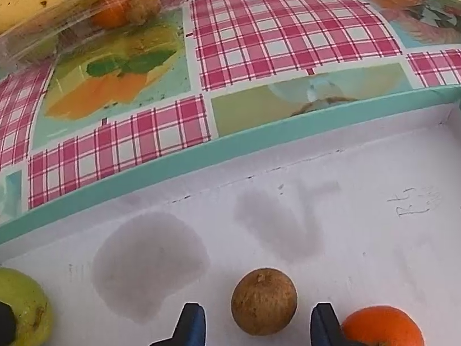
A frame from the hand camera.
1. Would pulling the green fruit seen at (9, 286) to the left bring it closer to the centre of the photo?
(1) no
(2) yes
1
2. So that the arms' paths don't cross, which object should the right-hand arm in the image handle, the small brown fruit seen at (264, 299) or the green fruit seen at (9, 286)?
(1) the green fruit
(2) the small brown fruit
2
